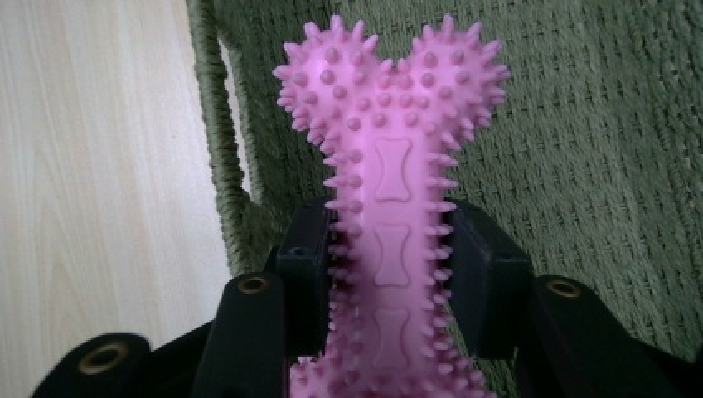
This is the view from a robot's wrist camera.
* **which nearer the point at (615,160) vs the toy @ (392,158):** the toy @ (392,158)
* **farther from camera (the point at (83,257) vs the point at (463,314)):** the point at (83,257)
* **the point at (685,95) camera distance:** 23.4 centimeters
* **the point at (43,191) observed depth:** 25.8 centimeters
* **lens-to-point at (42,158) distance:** 26.0 centimeters
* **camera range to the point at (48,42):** 26.6 centimeters
